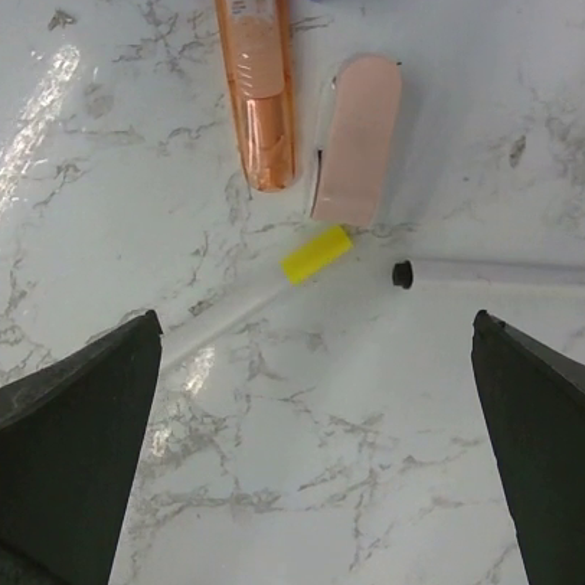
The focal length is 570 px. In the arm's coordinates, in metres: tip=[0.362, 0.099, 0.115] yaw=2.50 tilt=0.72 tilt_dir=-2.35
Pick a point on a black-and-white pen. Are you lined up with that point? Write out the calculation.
Black-and-white pen: pixel (552, 281)
Where the gripper would land, going straight down: (291, 272)
Error right in the image ≈ 0.114 m
Error up in the image ≈ -0.007 m
Image right, in the arm's axes = (cos(yaw), sin(yaw)) = (cos(2.50), sin(2.50)) = (-0.801, 0.598)
Image up, in the arm's axes = (-sin(yaw), cos(yaw)) = (-0.598, -0.801)
Move = error right × image right + error up × image up = 0.114 × (-0.801, 0.598) + (-0.007) × (-0.598, -0.801) = (-0.087, 0.074) m
Target = tip + move = (0.362, 0.099) + (-0.087, 0.074) = (0.275, 0.173) m
Length of the move = √((-0.087)² + 0.074²) = 0.114 m
Lined up (within 0.02 m)? 0.114 ≥ 0.02, so no
